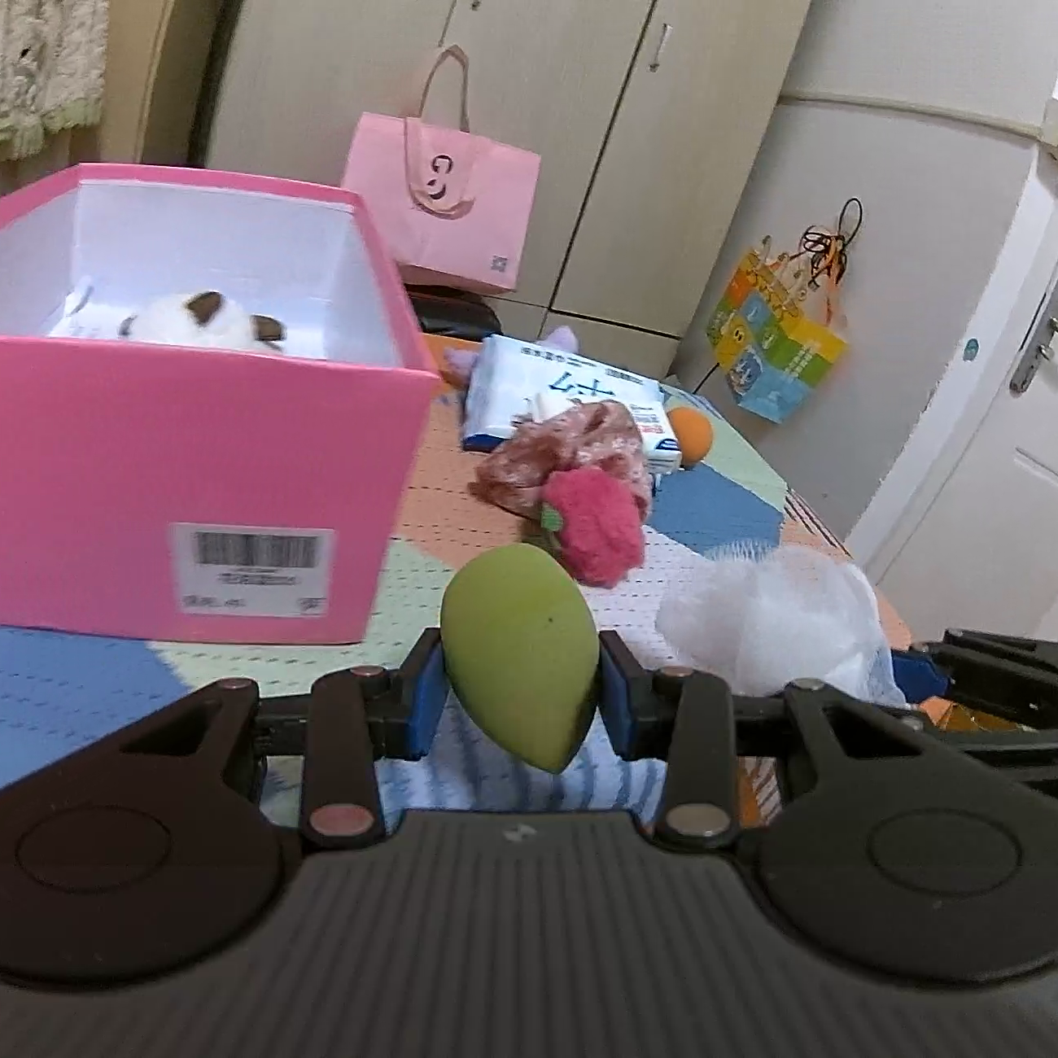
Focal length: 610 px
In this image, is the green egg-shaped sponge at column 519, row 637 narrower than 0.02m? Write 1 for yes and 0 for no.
0
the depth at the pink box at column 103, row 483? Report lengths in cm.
I'd estimate 13.6cm.
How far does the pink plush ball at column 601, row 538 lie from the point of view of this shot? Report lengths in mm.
264mm from the camera.
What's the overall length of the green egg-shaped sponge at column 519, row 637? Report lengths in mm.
Estimated 53mm.
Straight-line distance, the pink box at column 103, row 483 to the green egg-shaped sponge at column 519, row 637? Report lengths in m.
Just about 0.117m.
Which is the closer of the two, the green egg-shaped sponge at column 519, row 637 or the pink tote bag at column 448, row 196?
The green egg-shaped sponge is in front.
